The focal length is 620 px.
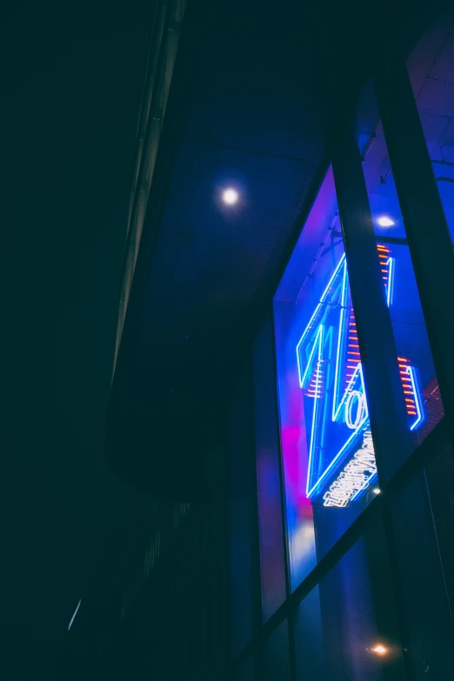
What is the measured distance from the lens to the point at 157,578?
1401cm

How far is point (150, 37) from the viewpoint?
1245 centimetres

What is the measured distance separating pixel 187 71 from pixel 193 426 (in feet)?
16.3

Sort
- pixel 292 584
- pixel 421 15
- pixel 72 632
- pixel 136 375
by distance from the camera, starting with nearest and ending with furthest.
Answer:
pixel 421 15
pixel 292 584
pixel 136 375
pixel 72 632

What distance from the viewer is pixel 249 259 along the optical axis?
21.9 ft

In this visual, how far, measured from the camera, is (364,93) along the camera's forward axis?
497 cm

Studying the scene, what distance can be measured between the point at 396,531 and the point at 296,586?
217 centimetres

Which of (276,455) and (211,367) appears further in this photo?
(211,367)

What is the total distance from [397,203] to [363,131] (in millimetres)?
781

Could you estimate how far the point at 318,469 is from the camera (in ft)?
16.8

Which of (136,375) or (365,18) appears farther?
(136,375)

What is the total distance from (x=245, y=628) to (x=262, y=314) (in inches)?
135

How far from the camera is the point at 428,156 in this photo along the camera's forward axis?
151 inches

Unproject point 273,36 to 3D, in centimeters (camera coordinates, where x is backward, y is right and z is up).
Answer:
(-468, 35, 228)

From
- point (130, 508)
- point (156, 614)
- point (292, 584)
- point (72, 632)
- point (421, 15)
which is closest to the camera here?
point (421, 15)

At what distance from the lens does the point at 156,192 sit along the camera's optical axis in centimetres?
596

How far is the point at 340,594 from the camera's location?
15.8ft

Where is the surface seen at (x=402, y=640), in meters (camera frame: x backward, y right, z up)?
(-3.22, 0.90, -1.55)

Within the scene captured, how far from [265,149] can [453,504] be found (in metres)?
3.40

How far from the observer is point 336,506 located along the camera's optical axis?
5238 millimetres

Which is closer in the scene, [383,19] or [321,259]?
[383,19]

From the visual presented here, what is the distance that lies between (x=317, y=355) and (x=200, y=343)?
253cm

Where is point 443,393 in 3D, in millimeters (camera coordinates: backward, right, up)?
(-2980, 1031, -253)
